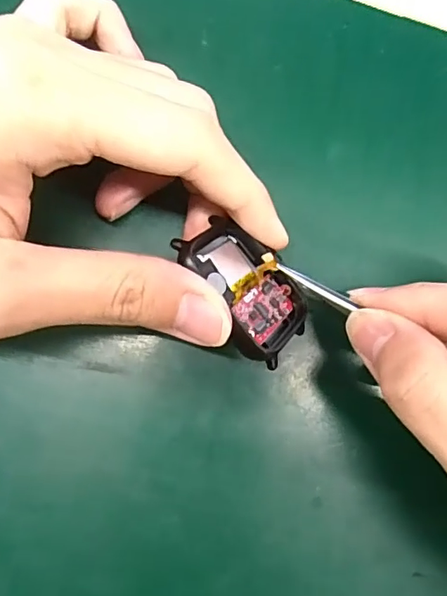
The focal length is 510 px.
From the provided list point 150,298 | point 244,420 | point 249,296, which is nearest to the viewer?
point 150,298

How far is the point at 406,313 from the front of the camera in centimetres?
15.2

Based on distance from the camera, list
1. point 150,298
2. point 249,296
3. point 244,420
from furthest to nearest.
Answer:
point 244,420, point 249,296, point 150,298

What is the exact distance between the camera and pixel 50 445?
177mm

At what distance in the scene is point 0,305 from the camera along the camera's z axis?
0.124m

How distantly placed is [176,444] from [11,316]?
80 millimetres

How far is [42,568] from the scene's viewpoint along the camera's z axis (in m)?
0.172

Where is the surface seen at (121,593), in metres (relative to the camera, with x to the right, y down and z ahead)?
(-0.035, 0.102, 0.173)

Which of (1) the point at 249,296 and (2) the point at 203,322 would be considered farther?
(1) the point at 249,296

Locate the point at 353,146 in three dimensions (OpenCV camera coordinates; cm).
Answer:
(5.0, -5.8, 19.7)

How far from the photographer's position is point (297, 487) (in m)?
0.180

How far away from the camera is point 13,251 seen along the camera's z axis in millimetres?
129

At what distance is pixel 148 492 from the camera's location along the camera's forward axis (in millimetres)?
177

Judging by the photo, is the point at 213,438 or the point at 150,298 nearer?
the point at 150,298

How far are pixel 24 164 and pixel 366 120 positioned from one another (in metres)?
0.133

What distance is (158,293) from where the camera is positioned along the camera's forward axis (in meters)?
0.141

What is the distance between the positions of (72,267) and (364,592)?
15.1 centimetres

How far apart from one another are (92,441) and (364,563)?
0.107 m

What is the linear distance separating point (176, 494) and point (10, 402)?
6.6cm

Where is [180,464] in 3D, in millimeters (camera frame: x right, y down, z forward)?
(-15, 59, 179)

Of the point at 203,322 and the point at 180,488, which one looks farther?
the point at 180,488

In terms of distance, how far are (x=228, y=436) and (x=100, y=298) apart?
0.252 feet

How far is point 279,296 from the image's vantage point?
0.173 m
